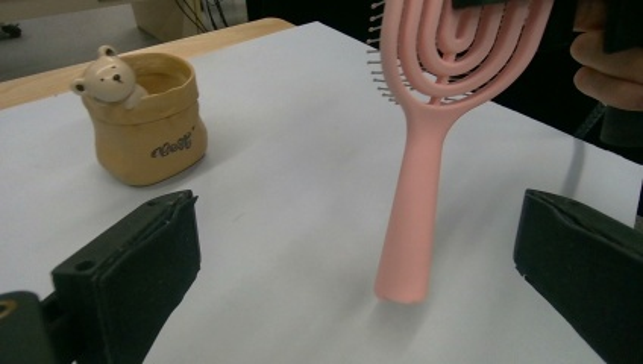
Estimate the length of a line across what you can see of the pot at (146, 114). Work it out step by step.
Real span ≈ 7.6 cm
Opposite edges: (95, 128), (196, 88)
Span in pixels = √((196 − 95)² + (128 − 88)²) = 109 px
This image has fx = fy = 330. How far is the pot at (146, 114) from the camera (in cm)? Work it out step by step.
Depth = focal length × real span / span in pixels = 330 × 7.6 / 109 = 23.0 cm
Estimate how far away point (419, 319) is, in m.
0.21
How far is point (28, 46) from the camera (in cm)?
155.1
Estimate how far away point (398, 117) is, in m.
0.39
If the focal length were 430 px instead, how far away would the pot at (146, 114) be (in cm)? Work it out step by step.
Depth = focal length × real span / span in pixels = 430 × 7.6 / 109 = 30.0 cm
